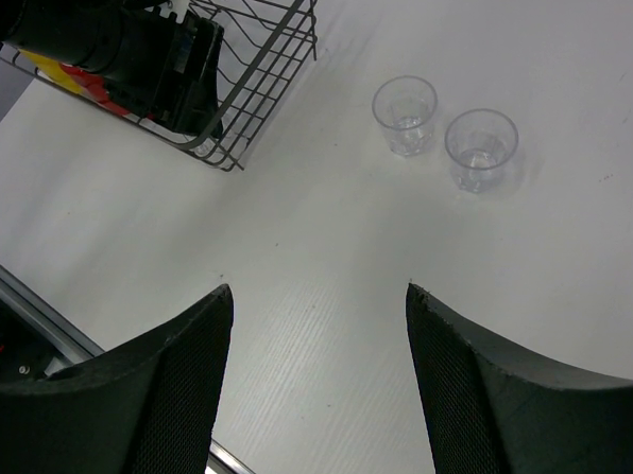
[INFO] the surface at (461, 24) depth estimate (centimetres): 50
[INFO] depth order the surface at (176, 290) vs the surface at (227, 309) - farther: surface at (176, 290)
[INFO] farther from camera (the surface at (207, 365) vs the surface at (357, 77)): surface at (357, 77)
